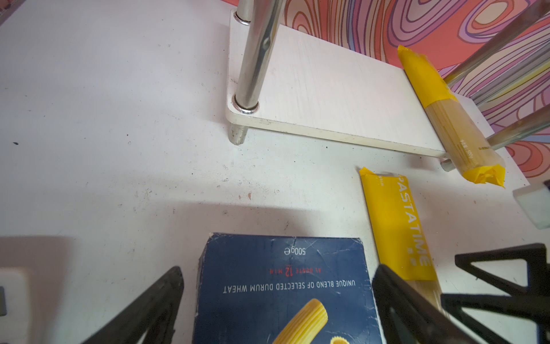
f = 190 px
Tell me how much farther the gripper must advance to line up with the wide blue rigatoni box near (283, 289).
2.9 cm
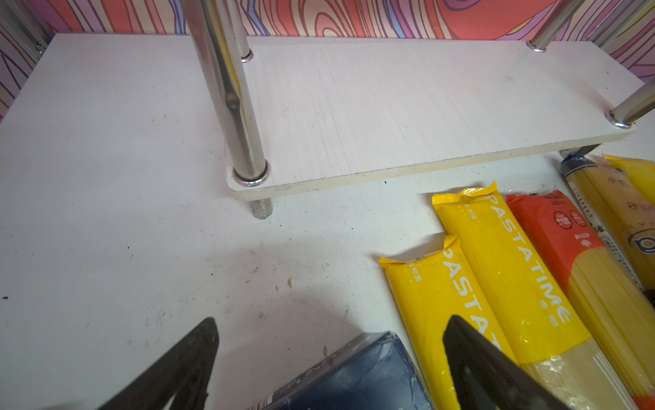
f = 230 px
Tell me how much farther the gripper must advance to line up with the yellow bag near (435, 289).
8.8 cm
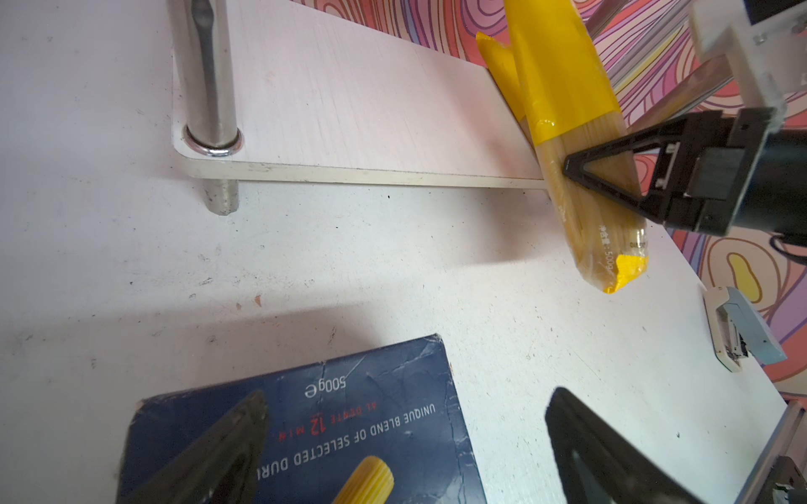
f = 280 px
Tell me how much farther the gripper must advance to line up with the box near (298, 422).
1.6 cm
